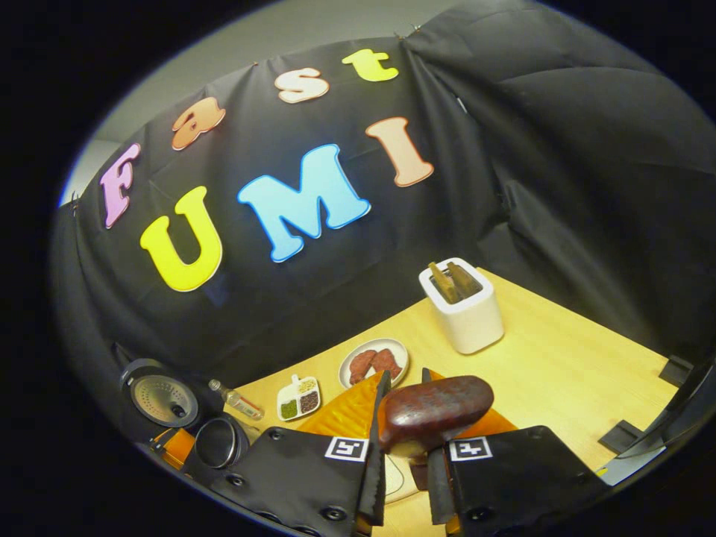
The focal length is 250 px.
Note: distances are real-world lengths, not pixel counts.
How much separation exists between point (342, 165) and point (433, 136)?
0.392 metres

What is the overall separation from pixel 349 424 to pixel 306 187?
758 millimetres

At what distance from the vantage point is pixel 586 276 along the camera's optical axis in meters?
0.558

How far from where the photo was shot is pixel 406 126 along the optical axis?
74.3cm

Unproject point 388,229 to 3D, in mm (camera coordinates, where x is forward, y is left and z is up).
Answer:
(806, -103, 152)

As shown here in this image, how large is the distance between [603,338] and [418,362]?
0.438m

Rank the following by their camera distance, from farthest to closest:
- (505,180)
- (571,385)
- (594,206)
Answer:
1. (505,180)
2. (594,206)
3. (571,385)

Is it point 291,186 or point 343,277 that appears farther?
point 343,277

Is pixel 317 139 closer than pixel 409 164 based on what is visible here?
Yes

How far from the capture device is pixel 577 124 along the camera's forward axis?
335 mm

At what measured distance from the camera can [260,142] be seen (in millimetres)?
657

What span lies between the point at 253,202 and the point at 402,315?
0.633 m

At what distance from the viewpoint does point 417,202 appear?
809mm

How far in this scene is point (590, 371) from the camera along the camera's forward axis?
232 mm

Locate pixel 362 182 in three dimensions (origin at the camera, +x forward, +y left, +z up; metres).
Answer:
(0.757, -0.006, 0.325)

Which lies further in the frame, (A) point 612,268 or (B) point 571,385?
(A) point 612,268

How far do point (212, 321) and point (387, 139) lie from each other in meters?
0.959

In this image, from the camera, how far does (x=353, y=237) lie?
78.6 centimetres

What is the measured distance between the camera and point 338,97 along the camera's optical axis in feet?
2.195

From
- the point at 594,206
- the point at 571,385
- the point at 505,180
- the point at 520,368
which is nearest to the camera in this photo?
the point at 571,385

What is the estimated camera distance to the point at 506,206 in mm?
818

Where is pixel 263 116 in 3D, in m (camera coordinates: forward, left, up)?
(0.634, 0.375, 0.599)

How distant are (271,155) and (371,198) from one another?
391 millimetres
